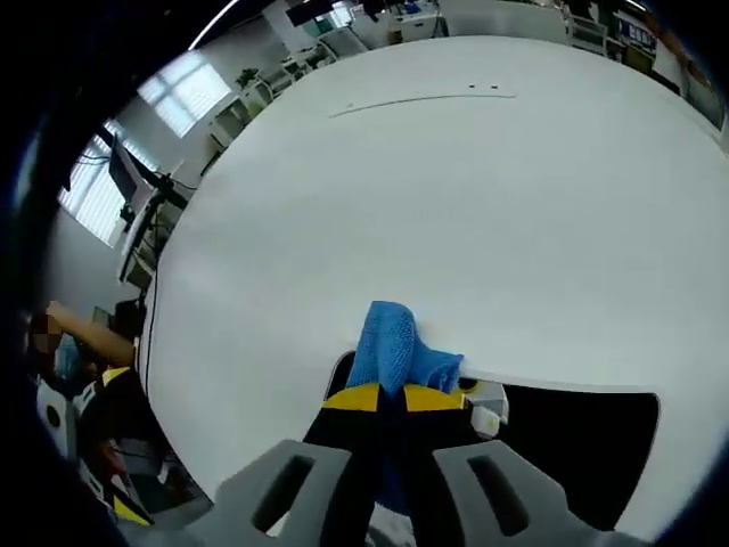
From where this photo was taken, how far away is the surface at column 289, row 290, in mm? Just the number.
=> 187
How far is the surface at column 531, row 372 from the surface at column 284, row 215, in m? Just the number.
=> 0.253
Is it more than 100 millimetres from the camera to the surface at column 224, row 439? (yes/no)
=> Yes
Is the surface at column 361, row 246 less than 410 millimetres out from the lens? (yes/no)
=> Yes
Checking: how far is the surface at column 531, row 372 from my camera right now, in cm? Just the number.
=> 10.4
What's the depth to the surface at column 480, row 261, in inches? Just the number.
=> 5.5
